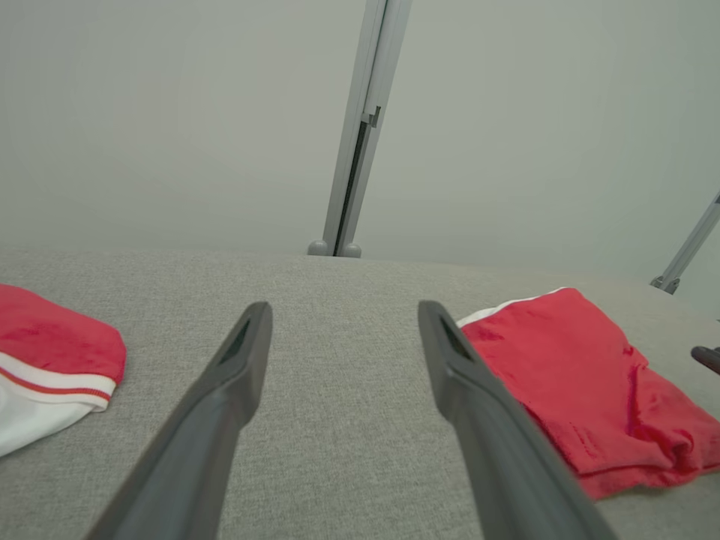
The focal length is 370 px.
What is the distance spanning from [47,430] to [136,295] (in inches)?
4.96

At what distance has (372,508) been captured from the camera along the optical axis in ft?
0.543

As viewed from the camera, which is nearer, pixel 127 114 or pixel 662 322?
pixel 662 322

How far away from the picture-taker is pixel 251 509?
6.03 inches

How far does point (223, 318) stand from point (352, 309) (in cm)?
10.4

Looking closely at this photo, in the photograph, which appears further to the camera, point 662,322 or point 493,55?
point 493,55

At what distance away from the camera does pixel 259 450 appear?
0.582 feet

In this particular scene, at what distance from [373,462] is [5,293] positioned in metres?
0.226

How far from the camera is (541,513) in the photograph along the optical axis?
52mm

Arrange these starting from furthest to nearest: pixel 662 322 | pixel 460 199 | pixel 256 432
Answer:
1. pixel 460 199
2. pixel 662 322
3. pixel 256 432

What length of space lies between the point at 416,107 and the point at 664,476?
0.610m

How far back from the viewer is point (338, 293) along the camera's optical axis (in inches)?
13.02

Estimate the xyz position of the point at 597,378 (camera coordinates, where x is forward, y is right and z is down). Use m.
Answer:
(0.238, 0.156, 0.072)

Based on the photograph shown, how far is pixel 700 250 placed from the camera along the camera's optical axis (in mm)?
1016

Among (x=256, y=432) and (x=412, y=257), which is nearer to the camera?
(x=256, y=432)

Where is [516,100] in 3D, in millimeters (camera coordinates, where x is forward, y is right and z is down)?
(687, 287, -310)

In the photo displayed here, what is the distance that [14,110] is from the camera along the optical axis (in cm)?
48.8

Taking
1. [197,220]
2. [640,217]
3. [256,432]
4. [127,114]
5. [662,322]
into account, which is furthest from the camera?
[640,217]

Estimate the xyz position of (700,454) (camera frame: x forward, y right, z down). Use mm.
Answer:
(196, 191, 103)

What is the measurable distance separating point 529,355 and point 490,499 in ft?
0.674

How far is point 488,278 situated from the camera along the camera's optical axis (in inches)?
17.89

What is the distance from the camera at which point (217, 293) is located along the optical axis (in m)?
0.290

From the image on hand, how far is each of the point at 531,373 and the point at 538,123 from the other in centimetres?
64.2
